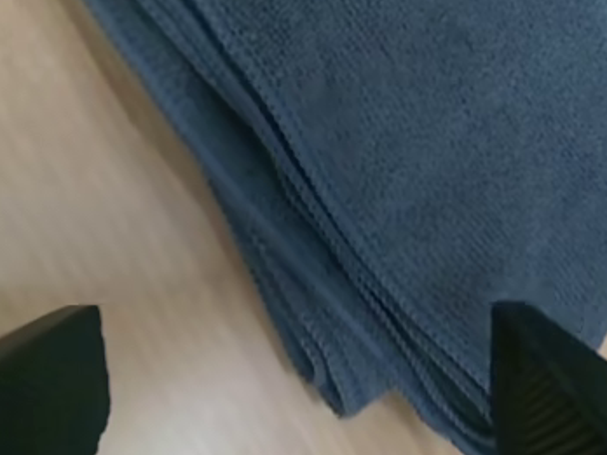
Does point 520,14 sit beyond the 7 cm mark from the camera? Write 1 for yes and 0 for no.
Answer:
1
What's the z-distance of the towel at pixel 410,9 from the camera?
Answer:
0.159 m
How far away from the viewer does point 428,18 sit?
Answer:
0.163 m
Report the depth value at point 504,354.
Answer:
0.106 m
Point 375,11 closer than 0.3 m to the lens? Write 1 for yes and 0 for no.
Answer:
1
